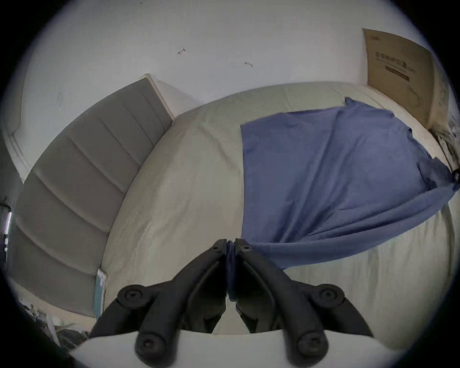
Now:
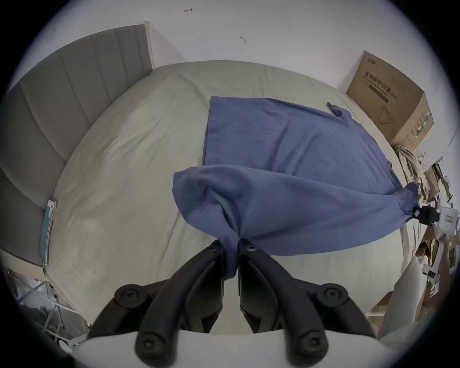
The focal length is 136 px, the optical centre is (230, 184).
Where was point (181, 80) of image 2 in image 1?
[203, 130]
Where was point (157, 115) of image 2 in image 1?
[186, 185]
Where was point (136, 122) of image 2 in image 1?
[168, 195]
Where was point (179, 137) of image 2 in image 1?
[212, 217]
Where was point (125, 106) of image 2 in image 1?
[154, 170]
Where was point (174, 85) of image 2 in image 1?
[196, 138]
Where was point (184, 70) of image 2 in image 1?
[203, 114]
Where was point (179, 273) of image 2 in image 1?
on the gripper
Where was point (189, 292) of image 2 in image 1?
on the gripper
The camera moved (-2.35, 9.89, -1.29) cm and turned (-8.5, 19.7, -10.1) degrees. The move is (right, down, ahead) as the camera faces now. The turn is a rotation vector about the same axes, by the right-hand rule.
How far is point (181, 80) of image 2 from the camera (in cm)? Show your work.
In image 1: (203, 130)
Lens distortion: too large to triangulate
Depth by eye ≈ 39.5 cm
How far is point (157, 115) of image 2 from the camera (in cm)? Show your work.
In image 1: (186, 185)
Lens distortion: too large to triangulate
Depth by eye ≈ 27.2 cm
